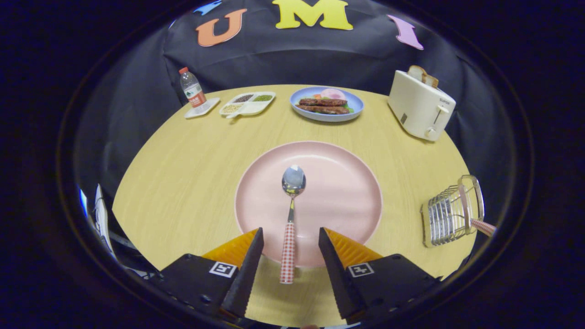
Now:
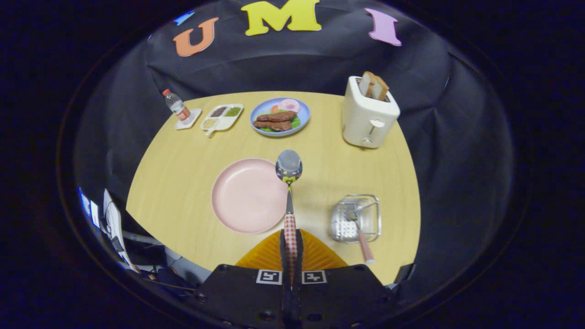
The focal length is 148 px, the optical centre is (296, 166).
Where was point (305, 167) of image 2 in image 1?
[374, 156]
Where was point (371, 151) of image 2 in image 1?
[431, 144]
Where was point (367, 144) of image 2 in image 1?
[431, 135]
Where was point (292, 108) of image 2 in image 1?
[338, 97]
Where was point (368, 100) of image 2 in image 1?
[428, 87]
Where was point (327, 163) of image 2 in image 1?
[398, 154]
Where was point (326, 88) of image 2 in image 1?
[359, 86]
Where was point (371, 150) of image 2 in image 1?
[431, 143]
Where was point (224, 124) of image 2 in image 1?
[252, 109]
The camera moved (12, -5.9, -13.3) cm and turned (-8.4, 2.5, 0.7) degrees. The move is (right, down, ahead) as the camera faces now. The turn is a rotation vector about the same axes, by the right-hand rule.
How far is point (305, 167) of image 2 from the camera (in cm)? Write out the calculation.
Match in image 1: (374, 156)
Lens distortion: too large to triangulate
Estimated depth ≈ 38.0 cm
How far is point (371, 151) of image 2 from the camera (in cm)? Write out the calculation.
Match in image 1: (431, 144)
Lens distortion: too large to triangulate
Estimated depth ≈ 40.3 cm
